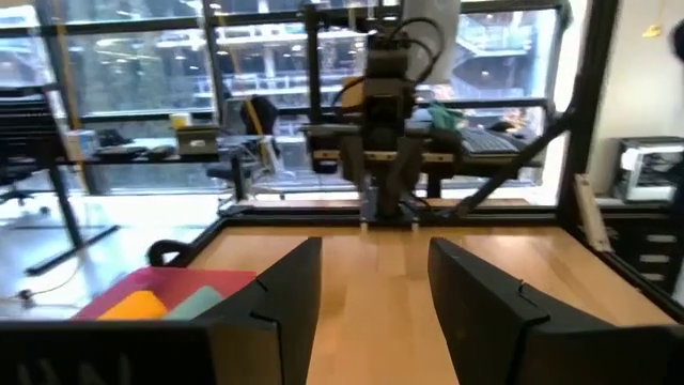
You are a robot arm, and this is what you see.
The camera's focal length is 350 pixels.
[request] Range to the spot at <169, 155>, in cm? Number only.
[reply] 199.4
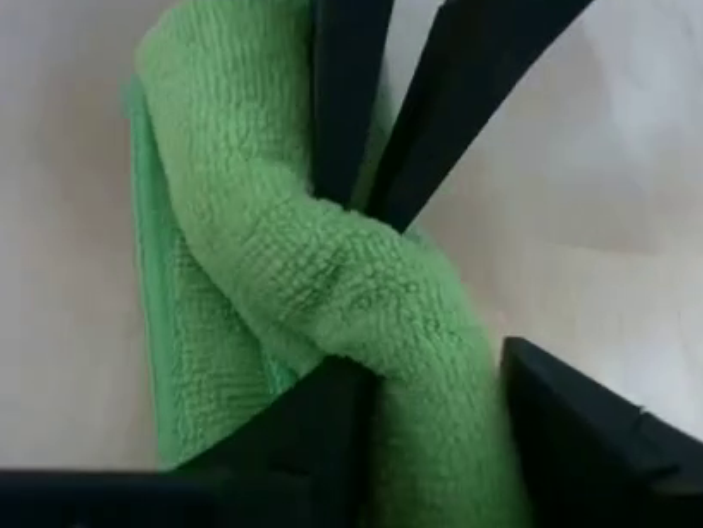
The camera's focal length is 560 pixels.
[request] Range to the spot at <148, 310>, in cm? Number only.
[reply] 11.4
